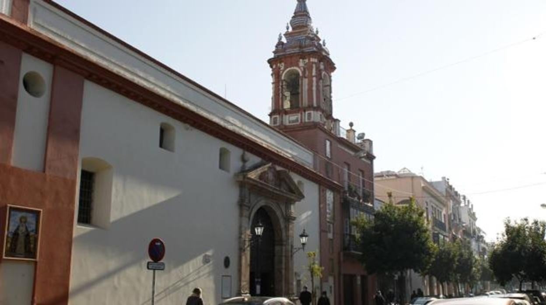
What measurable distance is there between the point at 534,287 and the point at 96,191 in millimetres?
35164

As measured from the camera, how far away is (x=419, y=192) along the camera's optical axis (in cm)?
5278

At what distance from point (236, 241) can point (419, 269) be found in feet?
45.3

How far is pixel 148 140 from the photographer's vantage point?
56.0 ft

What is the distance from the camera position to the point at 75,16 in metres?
15.3

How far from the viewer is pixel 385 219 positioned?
30.6 metres

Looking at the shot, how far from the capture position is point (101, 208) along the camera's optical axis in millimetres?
15266

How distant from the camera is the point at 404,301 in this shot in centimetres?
4178

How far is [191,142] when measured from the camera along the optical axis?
62.8ft

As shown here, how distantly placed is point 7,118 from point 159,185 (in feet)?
18.2

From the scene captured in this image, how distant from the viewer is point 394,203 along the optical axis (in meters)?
51.3

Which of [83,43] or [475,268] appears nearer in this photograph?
[83,43]

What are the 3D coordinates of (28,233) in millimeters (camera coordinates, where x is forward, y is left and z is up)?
(12594, 5327, -1776)

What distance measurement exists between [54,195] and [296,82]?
2043 centimetres

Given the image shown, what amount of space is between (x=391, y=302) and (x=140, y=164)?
19726 mm

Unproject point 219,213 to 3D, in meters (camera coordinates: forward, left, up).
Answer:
(20.14, 1.87, -2.12)

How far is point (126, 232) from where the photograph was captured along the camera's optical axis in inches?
619

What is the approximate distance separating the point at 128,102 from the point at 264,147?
812cm

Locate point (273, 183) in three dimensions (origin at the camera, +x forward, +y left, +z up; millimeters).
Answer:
(23828, -9, -1288)

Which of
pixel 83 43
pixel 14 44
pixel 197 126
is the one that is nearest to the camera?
pixel 14 44

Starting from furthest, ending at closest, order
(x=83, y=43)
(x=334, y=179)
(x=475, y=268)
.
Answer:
(x=475, y=268) > (x=334, y=179) > (x=83, y=43)

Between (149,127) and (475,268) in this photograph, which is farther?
(475,268)
